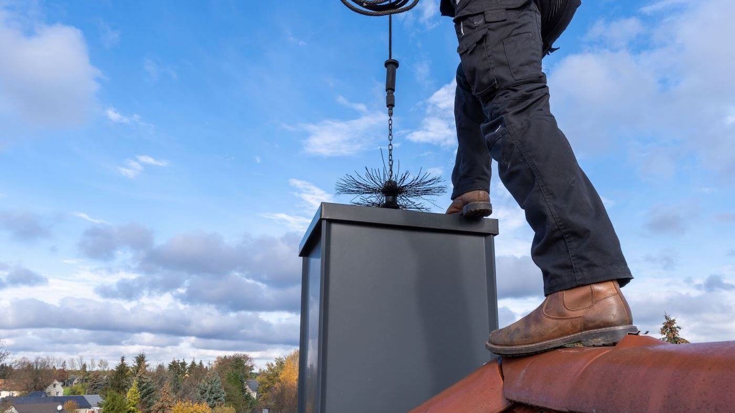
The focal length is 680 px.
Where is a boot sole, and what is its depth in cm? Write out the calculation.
Pixel: (564, 341)
Opposite edges: (485, 347), (637, 330)
Span in the image = √((637 − 485)² + (347 − 330)²) = 153 px
Real span ≈ 29.7 cm
Distance = focal length × real span ÷ span in the image = 680 × 29.7 ÷ 153 = 132.0 cm
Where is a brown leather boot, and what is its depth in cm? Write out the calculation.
Pixel: (569, 322)
Opposite edges: (485, 345), (628, 306)
Span in the image = √((628 − 485)² + (345 − 306)²) = 148 px
Real span ≈ 29.3 cm
Distance = focal length × real span ÷ span in the image = 680 × 29.3 ÷ 148 = 134.6 cm
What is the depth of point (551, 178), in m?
1.424
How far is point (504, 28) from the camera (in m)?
1.561
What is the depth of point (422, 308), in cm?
200.7
